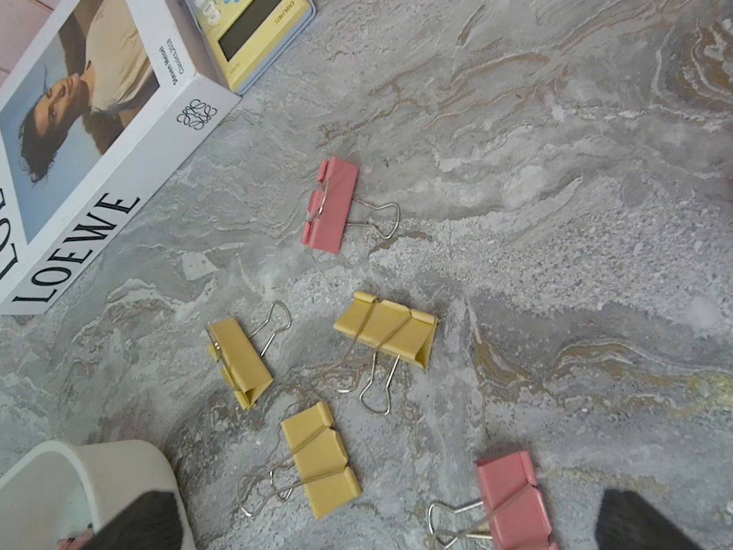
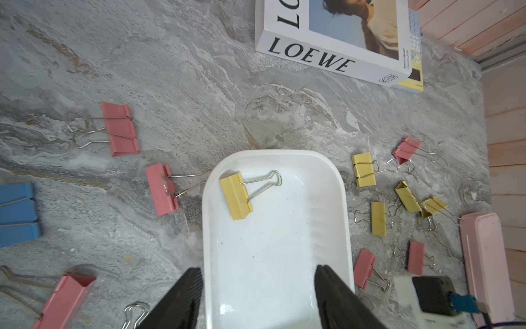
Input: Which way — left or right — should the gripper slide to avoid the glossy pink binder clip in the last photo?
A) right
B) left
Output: A
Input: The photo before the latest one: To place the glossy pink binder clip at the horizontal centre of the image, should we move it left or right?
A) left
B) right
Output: A
